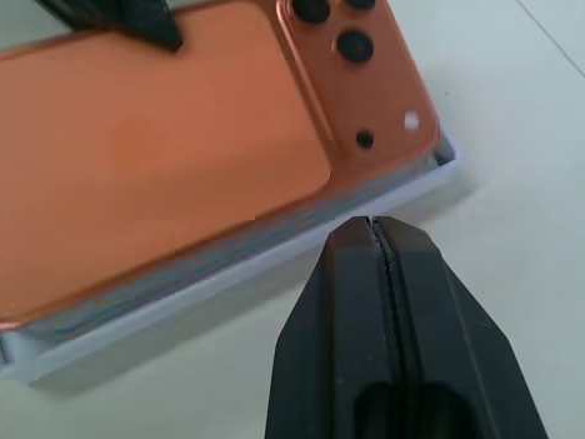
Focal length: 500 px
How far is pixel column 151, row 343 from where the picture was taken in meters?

0.173 m

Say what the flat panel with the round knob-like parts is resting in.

A shallow, pale tray or box

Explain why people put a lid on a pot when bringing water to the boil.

A lid traps heat and steam, so the water boils sooner and less energy is used.

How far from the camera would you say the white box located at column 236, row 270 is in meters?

0.177 m

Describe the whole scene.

A flat orange panel with rounded corners and several dark, round knob-like parts sits in a shallow whitish tray on a pale surface. A black gripper finger reaches in from the bottom, and another dark object shows at the top left. The picture is somewhat blurry.

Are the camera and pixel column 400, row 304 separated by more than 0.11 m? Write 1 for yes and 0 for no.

0

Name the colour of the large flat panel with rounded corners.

The panel is orange, with a coppery tone.

